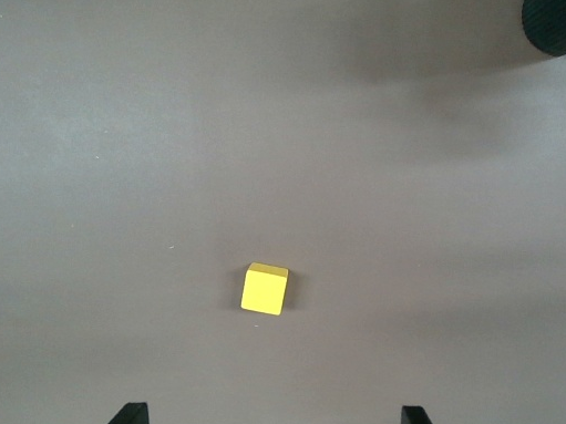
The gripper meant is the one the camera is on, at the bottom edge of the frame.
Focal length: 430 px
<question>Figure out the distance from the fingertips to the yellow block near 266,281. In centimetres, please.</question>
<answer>36.2cm</answer>
